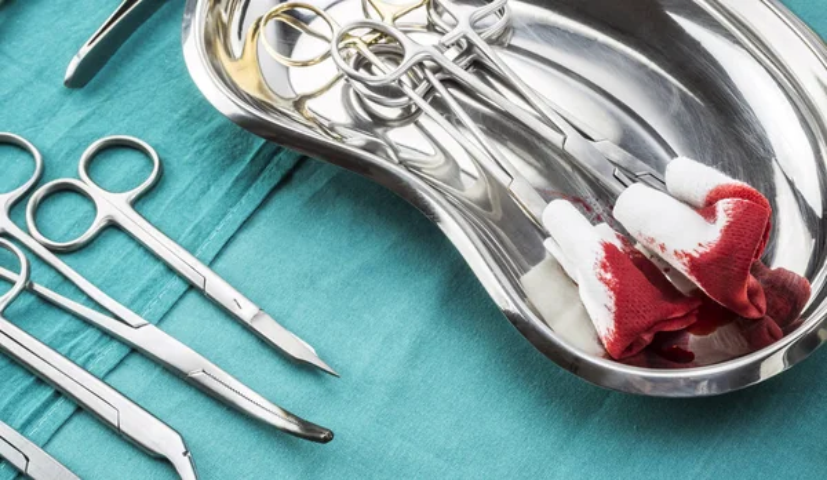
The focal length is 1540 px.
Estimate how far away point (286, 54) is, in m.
0.718
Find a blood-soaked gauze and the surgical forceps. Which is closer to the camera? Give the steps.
Blood-soaked gauze: at (703, 231), depth ≈ 58.8 cm
Surgical forceps: at (452, 71), depth ≈ 67.0 cm
Compare the depths: 58.8 < 67.0
Closer: blood-soaked gauze
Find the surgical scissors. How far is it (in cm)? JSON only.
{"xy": [161, 244], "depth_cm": 67.3}
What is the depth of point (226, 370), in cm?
64.7
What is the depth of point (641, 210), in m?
0.604
